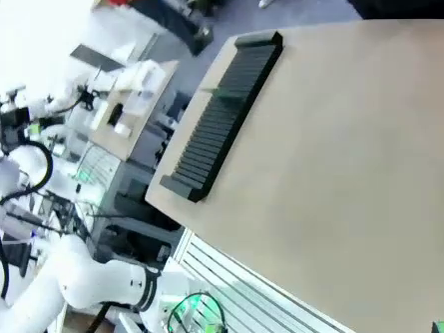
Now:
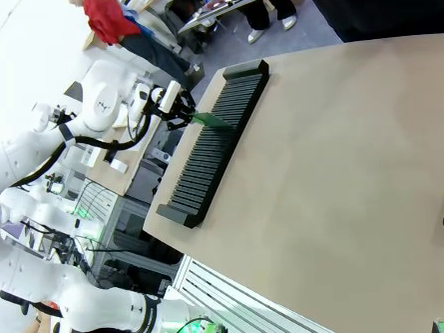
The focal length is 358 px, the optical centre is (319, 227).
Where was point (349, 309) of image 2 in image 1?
[354, 300]
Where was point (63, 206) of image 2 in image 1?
[64, 169]
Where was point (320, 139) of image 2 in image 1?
[333, 120]
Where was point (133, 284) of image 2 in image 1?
[132, 249]
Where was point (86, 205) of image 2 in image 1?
[88, 168]
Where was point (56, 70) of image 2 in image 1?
[62, 31]
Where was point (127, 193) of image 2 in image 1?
[130, 157]
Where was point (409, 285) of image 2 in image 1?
[417, 281]
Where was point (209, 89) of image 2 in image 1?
[219, 57]
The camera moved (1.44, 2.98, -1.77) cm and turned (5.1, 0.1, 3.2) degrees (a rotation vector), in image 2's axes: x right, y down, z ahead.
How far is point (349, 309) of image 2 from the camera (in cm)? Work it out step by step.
Same point in image 1: (354, 300)
Lens distortion: small
Corrected for the turn = (354, 300) rotated by (-5.1, -0.1, -3.2) degrees = (359, 332)
Disparity in y = 332 - 309 = 23 px
Pixels from centre = 332 - 227 = 105 px
Depth = (focal length * move down - pixels from centre * move ahead) / disparity = (358 * 2.98 - 105 * (-1.77)) / 23 = (1066.84 - (-185.85)) / 23 = 1252.69 / 23 = 54.5 cm
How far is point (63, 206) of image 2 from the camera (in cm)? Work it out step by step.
Same point in image 1: (64, 169)
Lens distortion: too large to triangulate
Estimated depth ~ 232.8 cm
